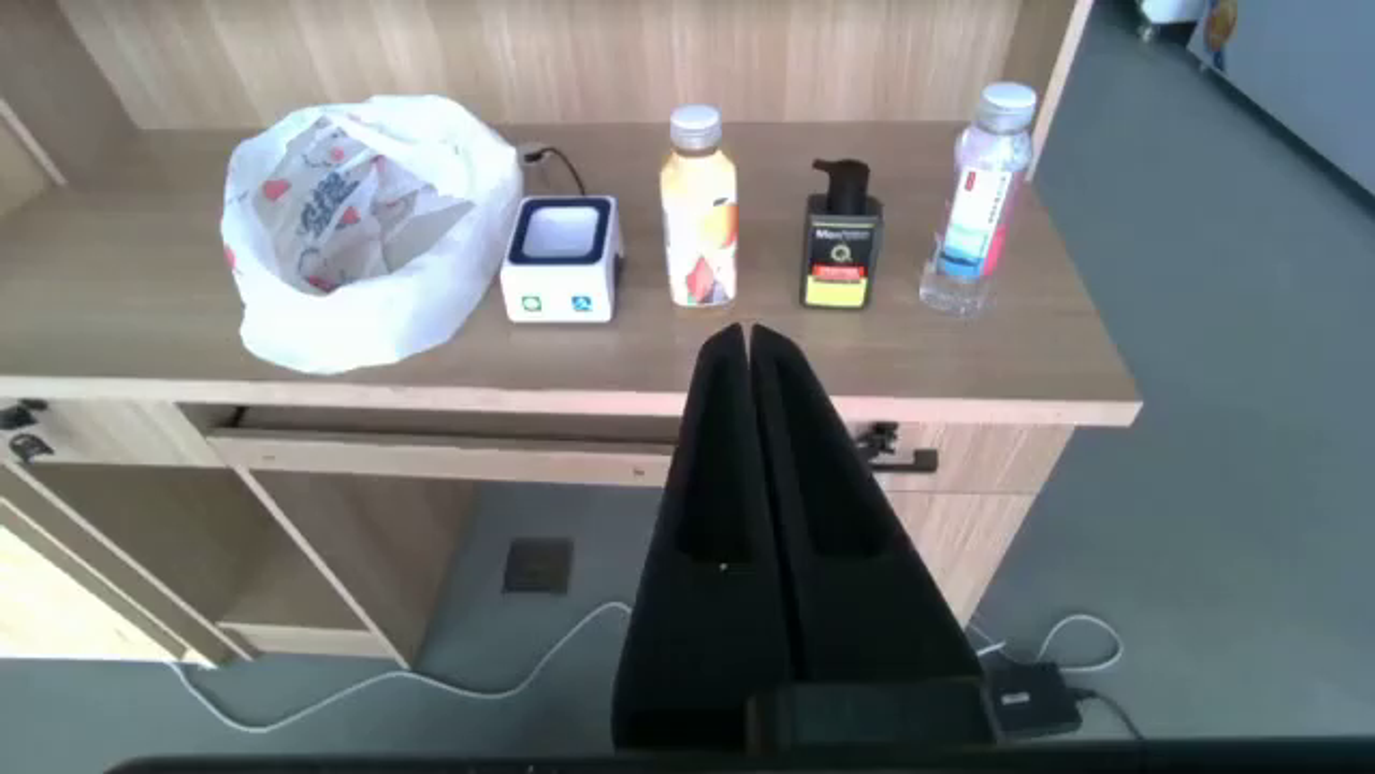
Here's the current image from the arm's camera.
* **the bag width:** 10 inches
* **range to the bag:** 29 inches
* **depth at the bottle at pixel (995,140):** 20 inches
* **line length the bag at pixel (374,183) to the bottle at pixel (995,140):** 24 inches
